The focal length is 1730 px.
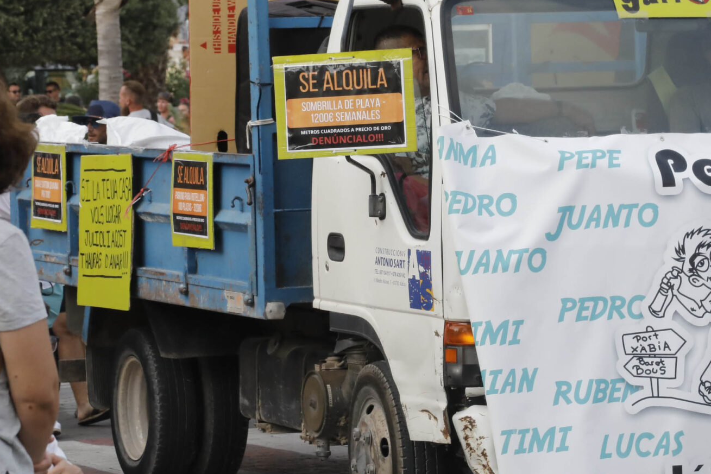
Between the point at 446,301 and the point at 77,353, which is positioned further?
the point at 77,353

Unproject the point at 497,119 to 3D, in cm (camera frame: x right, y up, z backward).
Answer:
(54, 45, -654)

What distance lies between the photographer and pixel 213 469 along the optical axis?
29.3 feet

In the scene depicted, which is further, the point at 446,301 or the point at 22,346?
the point at 446,301

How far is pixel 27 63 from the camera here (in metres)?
32.8

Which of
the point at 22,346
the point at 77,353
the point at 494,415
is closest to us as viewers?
the point at 22,346

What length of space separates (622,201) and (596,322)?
1.48ft

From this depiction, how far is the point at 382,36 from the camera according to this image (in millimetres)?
7102

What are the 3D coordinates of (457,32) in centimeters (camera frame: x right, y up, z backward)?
(39, 79, -662)

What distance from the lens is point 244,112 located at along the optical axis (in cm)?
807

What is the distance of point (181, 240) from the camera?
26.6ft

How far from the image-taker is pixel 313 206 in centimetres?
731

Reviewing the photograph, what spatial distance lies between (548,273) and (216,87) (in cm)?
323

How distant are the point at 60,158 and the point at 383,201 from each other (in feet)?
10.5

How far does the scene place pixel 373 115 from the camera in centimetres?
626

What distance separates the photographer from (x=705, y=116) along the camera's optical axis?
6.65m

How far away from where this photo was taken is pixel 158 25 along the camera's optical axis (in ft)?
113

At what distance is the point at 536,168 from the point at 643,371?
2.73 feet

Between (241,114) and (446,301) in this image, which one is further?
(241,114)

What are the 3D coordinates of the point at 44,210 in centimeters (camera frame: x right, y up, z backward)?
(-174, 15, -970)

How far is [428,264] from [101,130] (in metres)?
5.15

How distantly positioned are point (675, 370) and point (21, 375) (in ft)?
10.9

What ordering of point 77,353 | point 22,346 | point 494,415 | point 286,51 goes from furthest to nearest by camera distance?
point 77,353 → point 286,51 → point 494,415 → point 22,346
